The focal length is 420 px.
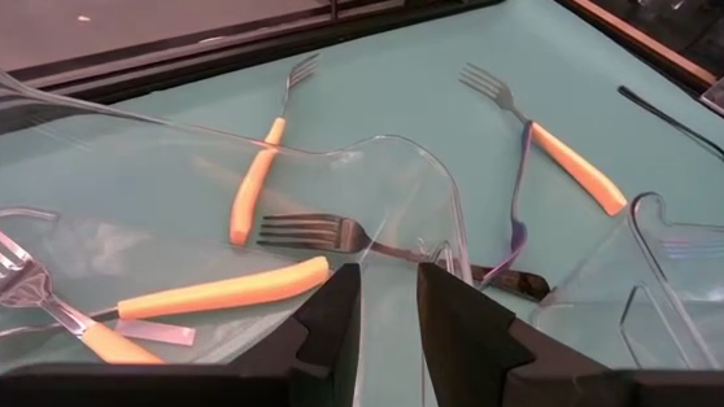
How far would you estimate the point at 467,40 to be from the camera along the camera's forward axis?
505 mm

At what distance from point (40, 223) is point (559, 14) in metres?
0.64

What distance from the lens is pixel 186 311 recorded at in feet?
0.70

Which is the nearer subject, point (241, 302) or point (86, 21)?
point (241, 302)

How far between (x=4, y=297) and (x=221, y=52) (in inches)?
9.35

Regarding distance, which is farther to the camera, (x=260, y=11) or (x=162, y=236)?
(x=260, y=11)

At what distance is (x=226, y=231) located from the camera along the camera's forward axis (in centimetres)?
26.1

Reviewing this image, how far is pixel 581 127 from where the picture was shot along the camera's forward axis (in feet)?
1.47

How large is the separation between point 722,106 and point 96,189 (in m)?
0.67

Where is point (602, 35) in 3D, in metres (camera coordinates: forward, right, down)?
(0.569, 0.321, -0.224)

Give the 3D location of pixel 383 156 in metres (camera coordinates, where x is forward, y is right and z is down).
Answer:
(0.342, 0.017, -0.038)

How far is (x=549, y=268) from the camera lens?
31.1cm

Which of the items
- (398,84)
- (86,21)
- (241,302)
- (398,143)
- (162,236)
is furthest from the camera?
(86,21)

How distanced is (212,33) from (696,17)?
3221mm

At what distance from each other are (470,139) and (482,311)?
0.33m

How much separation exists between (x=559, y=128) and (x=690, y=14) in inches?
139.12

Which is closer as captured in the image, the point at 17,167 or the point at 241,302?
the point at 241,302

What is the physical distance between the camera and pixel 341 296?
8.3cm

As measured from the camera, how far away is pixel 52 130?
27.4cm

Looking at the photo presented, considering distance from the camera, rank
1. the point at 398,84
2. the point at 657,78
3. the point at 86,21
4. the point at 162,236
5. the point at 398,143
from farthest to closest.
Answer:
the point at 86,21 → the point at 657,78 → the point at 398,84 → the point at 398,143 → the point at 162,236

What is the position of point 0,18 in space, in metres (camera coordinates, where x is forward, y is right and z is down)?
(1.552, -1.383, -0.708)

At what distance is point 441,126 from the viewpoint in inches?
15.25

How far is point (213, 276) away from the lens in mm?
241
